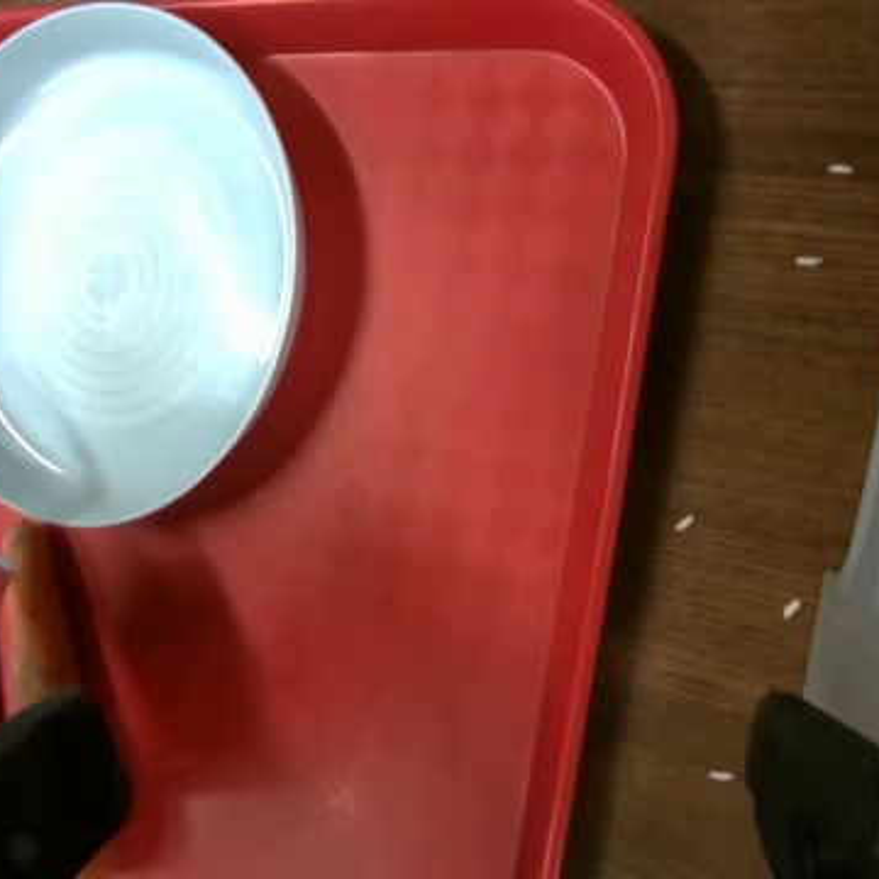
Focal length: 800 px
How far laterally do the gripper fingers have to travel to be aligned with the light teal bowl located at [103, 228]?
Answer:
Roughly 12.3 centimetres left.
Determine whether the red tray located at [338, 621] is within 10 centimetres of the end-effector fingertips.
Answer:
No.
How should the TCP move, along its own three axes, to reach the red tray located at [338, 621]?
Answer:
The gripper should go 3.0 centimetres left, 9.8 centimetres down and 14.8 centimetres forward.
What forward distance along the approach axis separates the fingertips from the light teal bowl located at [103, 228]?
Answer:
Something like 23.3 centimetres.
